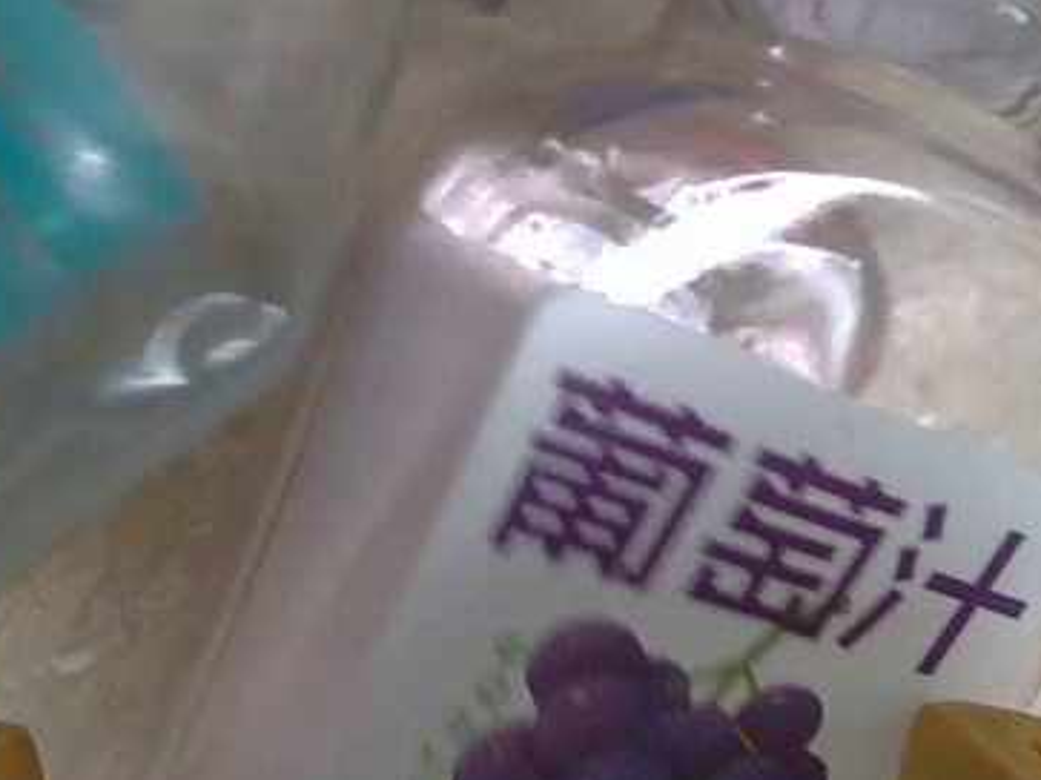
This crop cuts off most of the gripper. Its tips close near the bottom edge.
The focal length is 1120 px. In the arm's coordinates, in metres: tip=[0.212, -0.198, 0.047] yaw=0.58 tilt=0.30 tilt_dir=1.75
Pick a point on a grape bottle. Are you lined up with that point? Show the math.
Grape bottle: at (752, 537)
Spot straight below the gripper: (462, 762)
Gap right in the image ≈ 0.020 m
Gap up in the image ≈ 0.023 m
Image right, in the arm's axes = (cos(yaw), sin(yaw)) = (cos(0.58), sin(0.58)) = (0.836, 0.548)
Image up, in the arm's axes = (-sin(yaw), cos(yaw)) = (-0.548, 0.836)
Move = gap right × image right + gap up × image up = 0.020 × (0.836, 0.548) + 0.023 × (-0.548, 0.836) = (0.004, 0.030) m
Goal = tip + move = (0.212, -0.198) + (0.004, 0.030) = (0.216, -0.168) m
Distance to move = √(0.004² + 0.030²) = 0.030 m
Lined up (within 0.02 m)? 0.030 ≥ 0.02, so no
